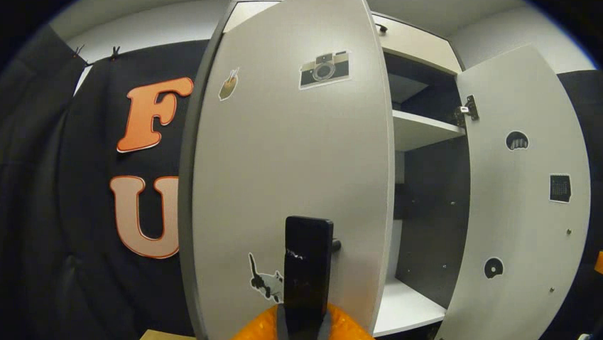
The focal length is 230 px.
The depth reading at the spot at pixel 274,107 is 132 mm.
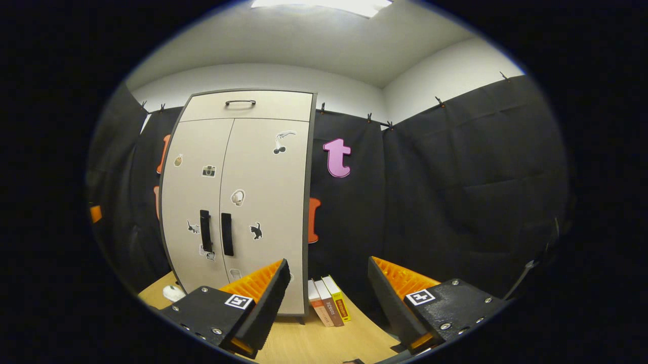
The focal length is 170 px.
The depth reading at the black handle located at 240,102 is 478 mm.
